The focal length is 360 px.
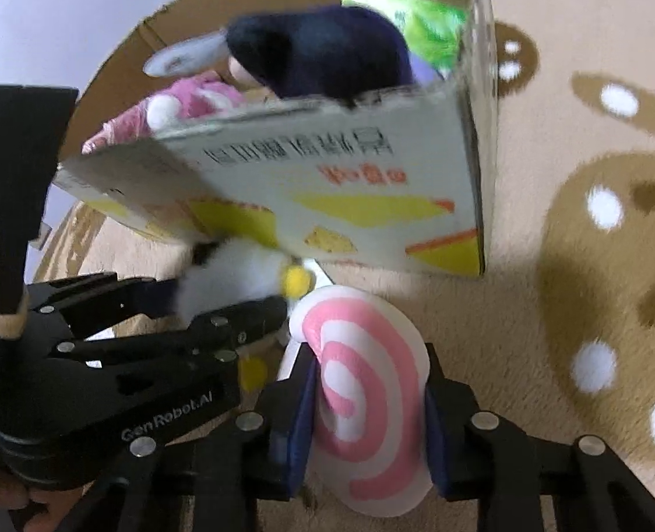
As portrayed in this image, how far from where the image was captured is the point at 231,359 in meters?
0.11

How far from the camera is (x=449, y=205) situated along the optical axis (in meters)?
0.10

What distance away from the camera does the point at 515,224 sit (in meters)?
0.15

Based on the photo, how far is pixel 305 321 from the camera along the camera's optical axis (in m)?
0.12

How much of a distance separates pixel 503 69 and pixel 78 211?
0.46m

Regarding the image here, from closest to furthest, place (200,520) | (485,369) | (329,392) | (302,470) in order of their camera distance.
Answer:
(200,520) < (302,470) < (329,392) < (485,369)

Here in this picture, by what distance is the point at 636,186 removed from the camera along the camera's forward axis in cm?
12.8

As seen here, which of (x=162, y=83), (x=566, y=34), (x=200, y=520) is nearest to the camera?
(x=200, y=520)

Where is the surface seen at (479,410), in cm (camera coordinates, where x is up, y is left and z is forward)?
(-3.7, -3.8, 8.1)

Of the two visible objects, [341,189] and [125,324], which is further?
[125,324]

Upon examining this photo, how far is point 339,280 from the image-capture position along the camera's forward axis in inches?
7.05

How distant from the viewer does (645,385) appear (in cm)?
9.9

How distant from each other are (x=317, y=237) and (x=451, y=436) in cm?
9.9

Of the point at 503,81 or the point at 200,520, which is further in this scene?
the point at 503,81

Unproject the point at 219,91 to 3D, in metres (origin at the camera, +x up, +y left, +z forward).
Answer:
(0.109, 0.070, 0.201)

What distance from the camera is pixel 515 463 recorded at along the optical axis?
5.8cm

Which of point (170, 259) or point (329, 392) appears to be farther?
point (170, 259)

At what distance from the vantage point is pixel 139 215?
0.19 meters

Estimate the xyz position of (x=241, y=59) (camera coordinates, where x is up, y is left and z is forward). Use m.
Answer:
(0.047, 0.021, 0.072)

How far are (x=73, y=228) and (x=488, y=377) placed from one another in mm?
444

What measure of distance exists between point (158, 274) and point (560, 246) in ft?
0.83

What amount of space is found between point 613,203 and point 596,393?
92 mm

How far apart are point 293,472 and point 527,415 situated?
0.10 meters
